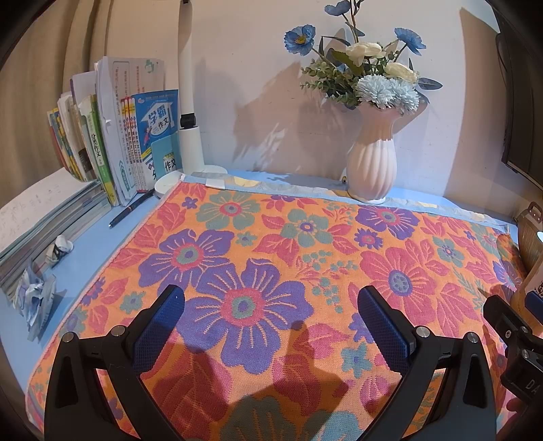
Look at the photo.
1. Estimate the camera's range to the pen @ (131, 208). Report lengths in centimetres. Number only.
32
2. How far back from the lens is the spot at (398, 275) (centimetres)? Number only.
19
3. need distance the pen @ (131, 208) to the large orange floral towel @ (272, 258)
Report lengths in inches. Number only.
11
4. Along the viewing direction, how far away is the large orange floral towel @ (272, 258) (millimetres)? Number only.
218
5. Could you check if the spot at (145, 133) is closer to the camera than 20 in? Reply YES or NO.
YES
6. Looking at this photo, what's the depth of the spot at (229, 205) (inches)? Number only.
12
